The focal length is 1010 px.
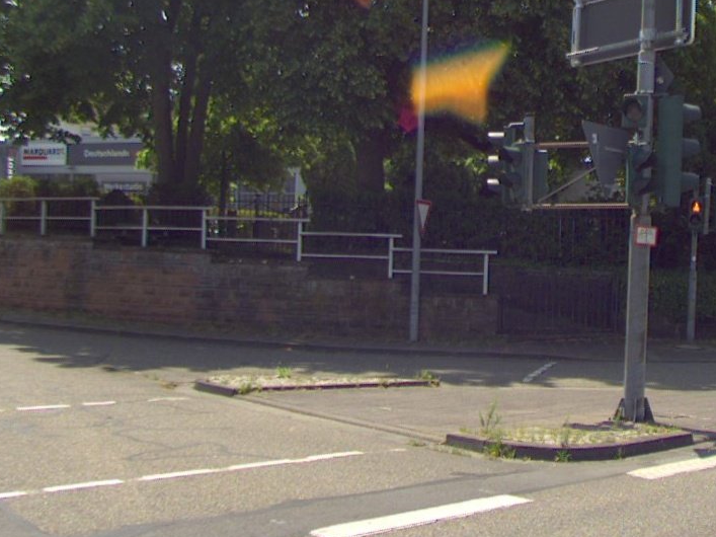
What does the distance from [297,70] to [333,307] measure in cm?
507

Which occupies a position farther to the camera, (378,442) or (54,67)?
(54,67)

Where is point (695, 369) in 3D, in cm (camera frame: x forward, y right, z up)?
(1613, 557, -160)

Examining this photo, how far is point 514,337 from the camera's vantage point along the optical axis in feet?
67.1

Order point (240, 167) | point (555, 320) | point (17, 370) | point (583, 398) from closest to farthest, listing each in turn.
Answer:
point (583, 398), point (17, 370), point (555, 320), point (240, 167)

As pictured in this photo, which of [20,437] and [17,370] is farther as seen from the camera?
[17,370]

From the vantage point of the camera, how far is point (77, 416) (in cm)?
1051

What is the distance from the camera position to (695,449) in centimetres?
876

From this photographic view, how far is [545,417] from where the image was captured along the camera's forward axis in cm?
1058

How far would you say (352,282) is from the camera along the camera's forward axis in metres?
21.0

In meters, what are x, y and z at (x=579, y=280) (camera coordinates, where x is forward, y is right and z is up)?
(22.16, 4.98, -0.26)

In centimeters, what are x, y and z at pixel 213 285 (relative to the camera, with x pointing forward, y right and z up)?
(2196, -306, -35)

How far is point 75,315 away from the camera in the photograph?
23489mm

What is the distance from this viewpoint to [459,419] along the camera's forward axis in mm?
10521

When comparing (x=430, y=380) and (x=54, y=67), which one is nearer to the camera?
(x=430, y=380)

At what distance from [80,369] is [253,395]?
3.74m

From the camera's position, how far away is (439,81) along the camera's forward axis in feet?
70.6

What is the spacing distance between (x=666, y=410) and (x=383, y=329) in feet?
33.7

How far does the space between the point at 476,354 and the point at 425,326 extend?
195cm

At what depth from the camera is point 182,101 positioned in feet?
96.9

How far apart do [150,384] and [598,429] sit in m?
6.61

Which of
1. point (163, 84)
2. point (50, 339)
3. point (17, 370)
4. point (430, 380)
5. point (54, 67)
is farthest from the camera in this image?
point (163, 84)

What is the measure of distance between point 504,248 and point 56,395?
1364cm
